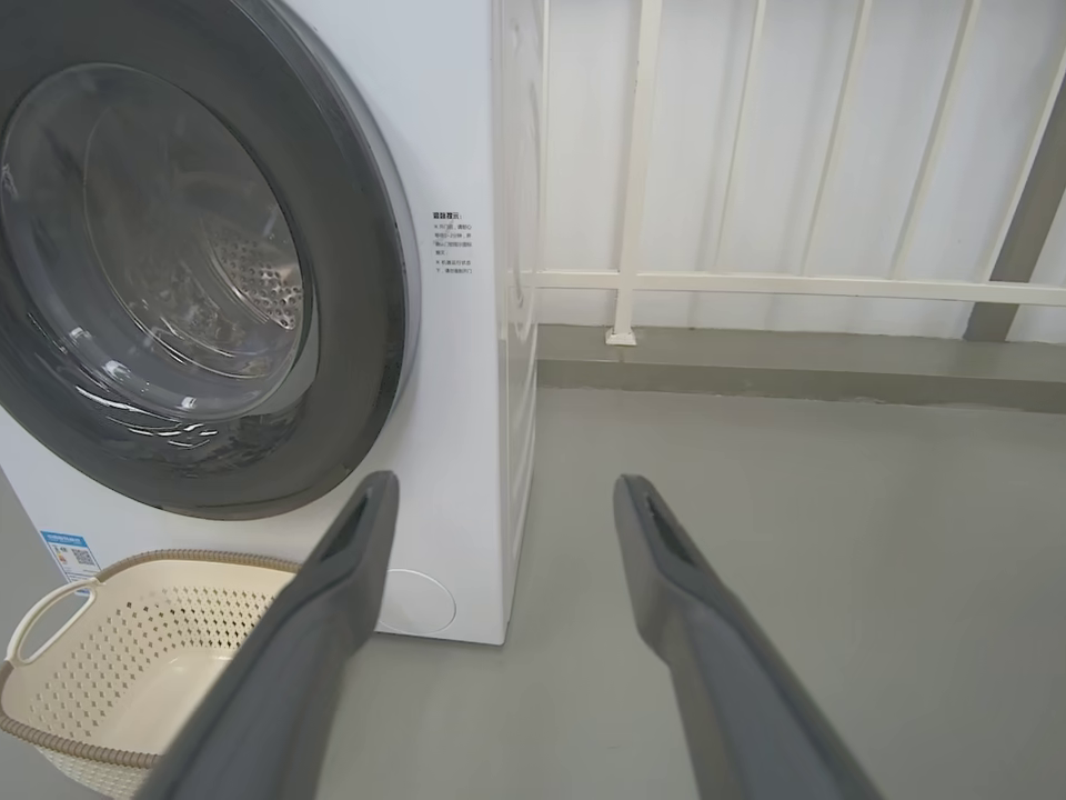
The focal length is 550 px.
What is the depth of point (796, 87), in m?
0.996
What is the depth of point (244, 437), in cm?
47.6
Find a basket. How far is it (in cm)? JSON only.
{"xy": [92, 698], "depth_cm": 53.1}
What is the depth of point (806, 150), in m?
1.042
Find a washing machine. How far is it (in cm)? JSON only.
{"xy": [205, 190], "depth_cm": 42.0}
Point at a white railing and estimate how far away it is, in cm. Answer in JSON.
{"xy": [743, 281], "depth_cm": 113.9}
